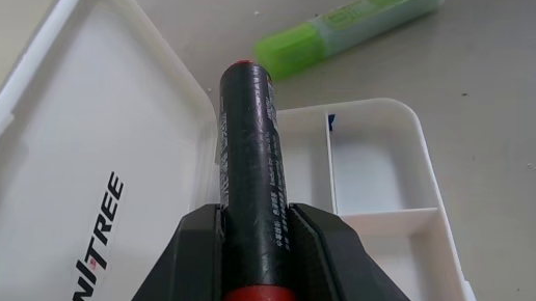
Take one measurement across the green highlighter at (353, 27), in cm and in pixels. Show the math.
Real size ≈ 2.2 cm
Opposite edges: (344, 6), (359, 42)
Size in pixels = √((359 - 344)² + (42 - 6)²) = 39 px
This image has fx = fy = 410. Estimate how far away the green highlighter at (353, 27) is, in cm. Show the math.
Distance = focal length × real size / size in pixels = 410 × 2.2 / 39 = 23.1 cm
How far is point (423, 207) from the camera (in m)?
0.15
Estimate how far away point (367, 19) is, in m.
0.22
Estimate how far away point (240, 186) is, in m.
0.10
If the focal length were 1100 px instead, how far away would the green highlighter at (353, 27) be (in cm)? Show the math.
Distance = focal length × real size / size in pixels = 1100 × 2.2 / 39 = 62.1 cm
